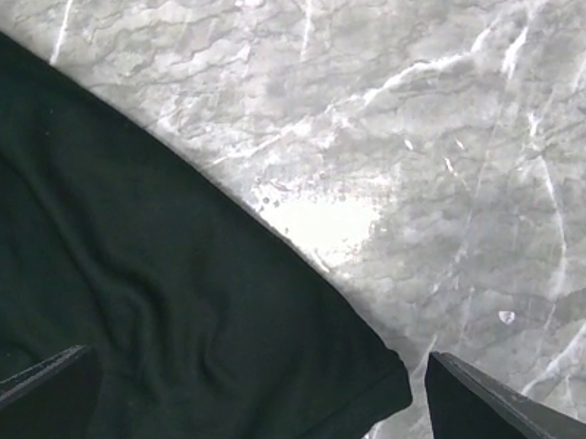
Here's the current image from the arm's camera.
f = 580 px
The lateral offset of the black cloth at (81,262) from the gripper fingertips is 3.6 in left.
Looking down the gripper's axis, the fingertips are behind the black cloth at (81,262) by 3.9 in.
